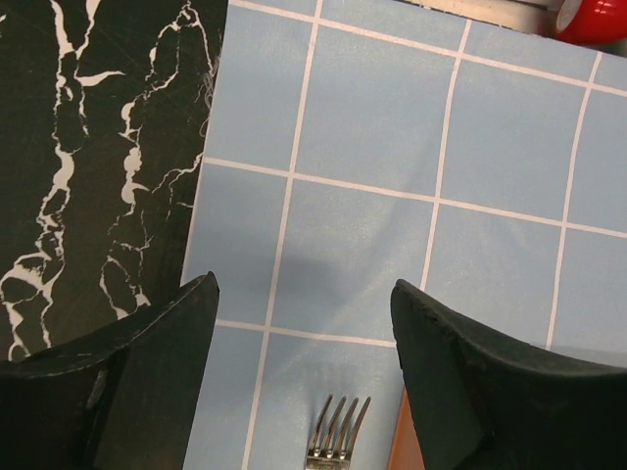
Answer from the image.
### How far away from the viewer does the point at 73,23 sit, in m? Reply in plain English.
From the viewpoint of this photo, the point at 73,23 is 0.193 m away.

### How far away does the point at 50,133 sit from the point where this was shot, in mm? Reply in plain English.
The distance from the camera to the point at 50,133 is 191 mm.

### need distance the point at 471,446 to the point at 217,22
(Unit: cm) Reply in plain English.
As the crow flies, the point at 471,446 to the point at 217,22 is 21.5 cm.

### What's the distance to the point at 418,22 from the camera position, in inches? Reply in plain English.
The camera sees the point at 418,22 at a depth of 8.3 in.

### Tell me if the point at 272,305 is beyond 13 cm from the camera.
Yes.

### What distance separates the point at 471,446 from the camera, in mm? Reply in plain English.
The distance from the camera to the point at 471,446 is 77 mm.

